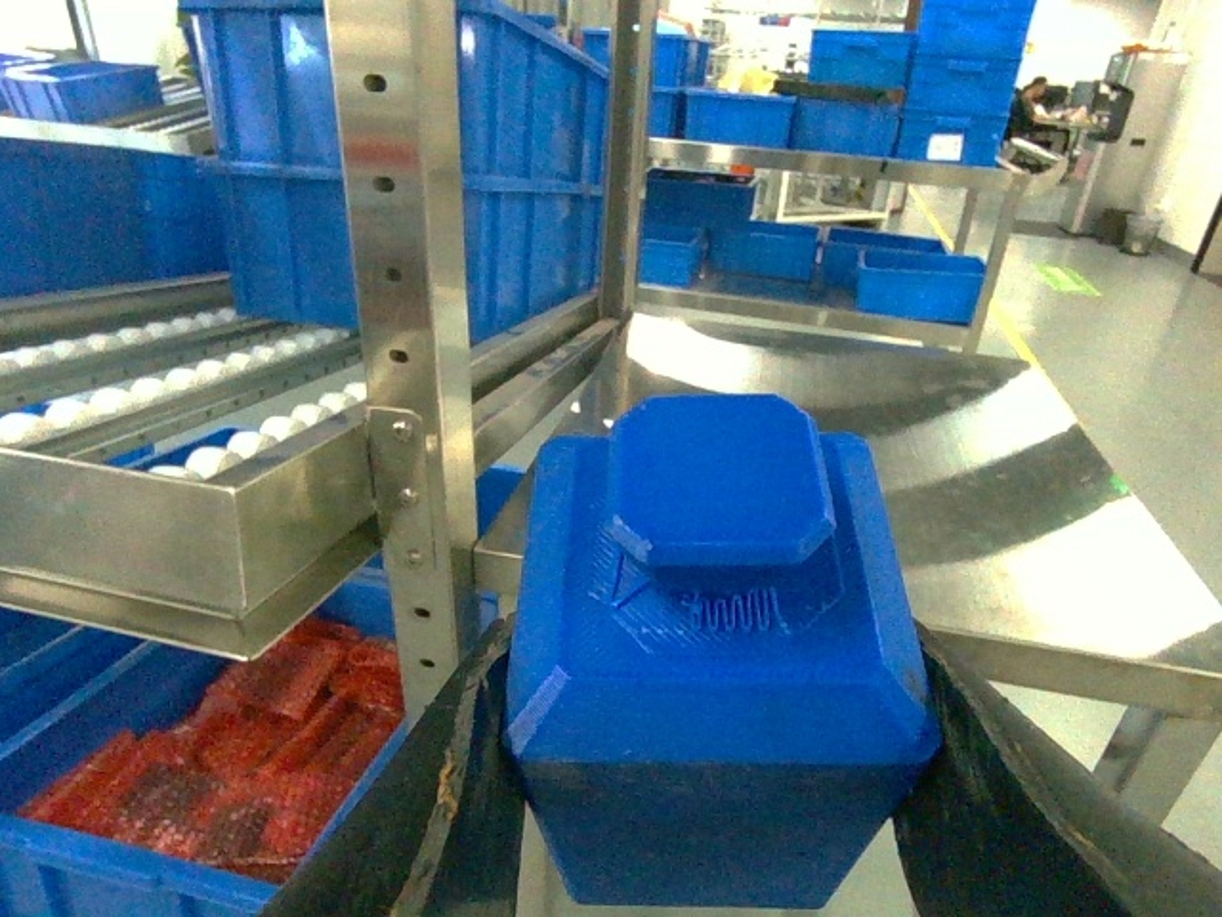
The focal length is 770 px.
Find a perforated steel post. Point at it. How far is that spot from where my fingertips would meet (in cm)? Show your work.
Where the fingertips would meet: at (695, 649), depth: about 10.0 cm
Perforated steel post: at (411, 344), depth: about 45.6 cm
Ahead = object depth - fingertip depth = 45.6 - 10.0 = 35.6 cm
Right of the fingertips: about -13.7 cm
Down from the fingertips: about -10.0 cm
Distance = sqrt(ahead^2 + right^2 + down^2) = sqrt(35.6^2 + (-13.7)^2 + (-10.0)^2) = 39.4 cm
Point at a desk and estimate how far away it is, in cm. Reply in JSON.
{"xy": [993, 480], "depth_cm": 71.1}
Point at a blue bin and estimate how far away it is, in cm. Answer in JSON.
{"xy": [115, 849], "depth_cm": 60.8}
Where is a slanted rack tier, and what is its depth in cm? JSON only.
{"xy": [174, 518], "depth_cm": 38.2}
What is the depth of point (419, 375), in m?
0.47
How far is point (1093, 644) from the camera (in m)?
0.50
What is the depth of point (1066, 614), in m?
0.53
